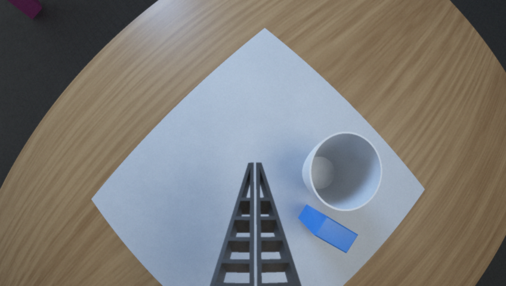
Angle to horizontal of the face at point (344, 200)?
approximately 84 deg
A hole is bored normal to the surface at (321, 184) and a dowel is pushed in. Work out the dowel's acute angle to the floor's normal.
approximately 0 deg
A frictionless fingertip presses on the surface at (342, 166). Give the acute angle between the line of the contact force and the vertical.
approximately 80 deg
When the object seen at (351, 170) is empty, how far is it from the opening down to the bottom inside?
approximately 7.5 centimeters
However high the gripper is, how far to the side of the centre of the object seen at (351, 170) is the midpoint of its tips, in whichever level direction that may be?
approximately 5.9 centimeters
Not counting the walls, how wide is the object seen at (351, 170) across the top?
approximately 4.9 centimeters
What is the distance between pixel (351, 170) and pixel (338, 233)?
approximately 6.1 centimeters
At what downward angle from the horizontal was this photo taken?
approximately 82 deg
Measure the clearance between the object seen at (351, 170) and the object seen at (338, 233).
approximately 0.6 centimeters
